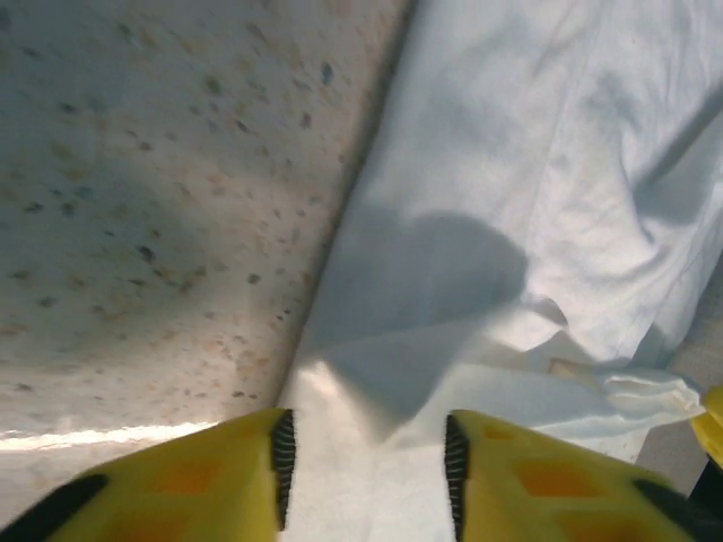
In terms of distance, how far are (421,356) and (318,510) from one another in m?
0.066

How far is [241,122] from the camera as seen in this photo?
95 mm

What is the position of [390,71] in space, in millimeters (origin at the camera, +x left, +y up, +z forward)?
(-7, 50, 111)

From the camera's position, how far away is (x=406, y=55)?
112 millimetres

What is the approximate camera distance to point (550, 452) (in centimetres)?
7.0

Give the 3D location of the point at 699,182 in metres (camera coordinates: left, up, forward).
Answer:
(-0.169, 0.044, 0.217)

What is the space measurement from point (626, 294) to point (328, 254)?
0.168 metres

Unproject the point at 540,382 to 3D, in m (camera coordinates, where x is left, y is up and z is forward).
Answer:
(-0.079, -0.049, 0.193)

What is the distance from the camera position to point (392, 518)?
178 millimetres

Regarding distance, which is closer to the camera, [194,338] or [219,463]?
[219,463]

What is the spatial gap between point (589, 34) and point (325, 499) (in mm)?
181

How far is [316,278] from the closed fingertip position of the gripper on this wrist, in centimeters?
4.4

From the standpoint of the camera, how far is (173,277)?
0.323 ft

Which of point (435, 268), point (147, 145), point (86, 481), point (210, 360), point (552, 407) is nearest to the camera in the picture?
point (86, 481)

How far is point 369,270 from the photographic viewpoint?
126mm

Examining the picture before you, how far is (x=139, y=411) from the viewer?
105mm

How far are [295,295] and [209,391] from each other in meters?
0.033

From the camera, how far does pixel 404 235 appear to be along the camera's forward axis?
0.422ft

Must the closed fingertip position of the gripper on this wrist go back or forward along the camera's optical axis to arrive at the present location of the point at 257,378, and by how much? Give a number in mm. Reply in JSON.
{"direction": "forward", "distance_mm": 28}

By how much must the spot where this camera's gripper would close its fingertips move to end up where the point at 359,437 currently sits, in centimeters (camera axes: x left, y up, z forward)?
(0.2, -2.2, 5.6)

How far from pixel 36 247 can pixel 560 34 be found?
0.502ft

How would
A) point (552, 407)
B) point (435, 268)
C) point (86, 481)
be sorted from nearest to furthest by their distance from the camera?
point (86, 481) → point (435, 268) → point (552, 407)

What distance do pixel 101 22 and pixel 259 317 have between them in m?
0.070

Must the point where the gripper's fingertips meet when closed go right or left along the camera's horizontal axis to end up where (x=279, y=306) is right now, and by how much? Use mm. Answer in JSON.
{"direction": "left", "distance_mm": 23}

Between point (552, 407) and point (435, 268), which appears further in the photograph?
point (552, 407)

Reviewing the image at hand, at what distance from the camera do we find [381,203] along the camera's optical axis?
0.399 ft

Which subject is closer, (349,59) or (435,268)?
(349,59)
